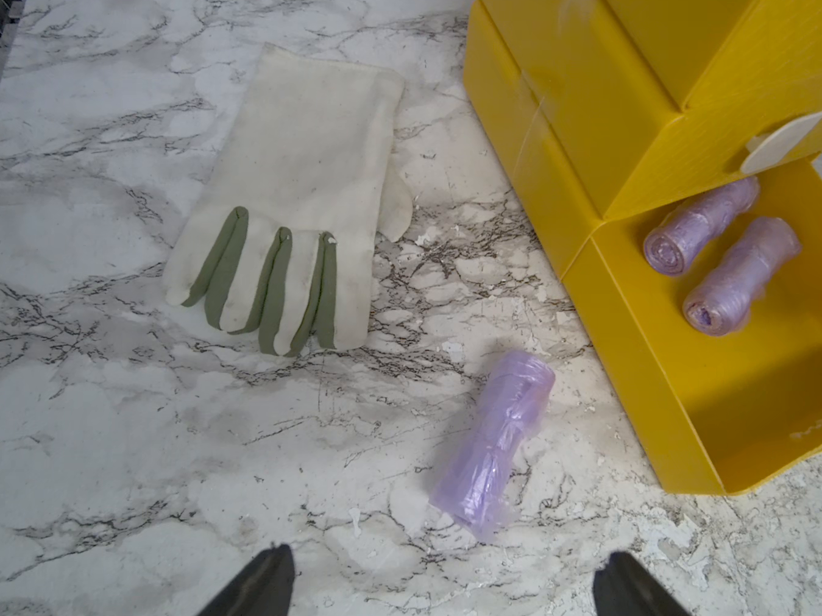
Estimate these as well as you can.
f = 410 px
**If this photo were turned upside down, which would then appear higher in it: the pale glove or the purple roll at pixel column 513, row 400?
[1] the purple roll [2] the pale glove**
1

**To shift a zoomed-in viewing window from the pale glove over to the purple roll, would the window move left or right?
[1] left [2] right**
2

**If this image were projected onto a see-through screen, is the drawer at pixel column 733, row 29 on the left or right for viewers on the projector's side?
[1] left [2] right**
2

**If I widen the canvas only on the side opposite where the pale glove lies relative to the gripper, do I extend the right or left edge?
[1] left [2] right**
2

